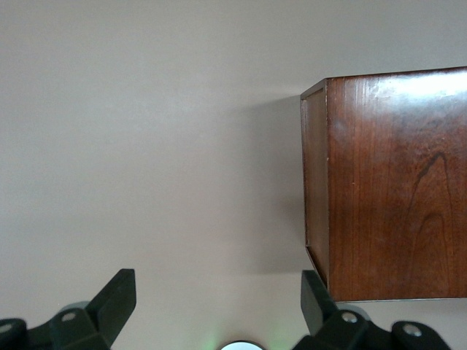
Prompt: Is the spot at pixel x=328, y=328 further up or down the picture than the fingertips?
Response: Down.

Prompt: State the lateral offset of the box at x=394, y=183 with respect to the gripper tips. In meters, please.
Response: 0.239 meters right.

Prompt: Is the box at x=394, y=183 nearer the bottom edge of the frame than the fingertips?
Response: No.

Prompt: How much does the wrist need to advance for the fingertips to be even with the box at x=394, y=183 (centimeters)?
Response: 24.7 centimeters forward.

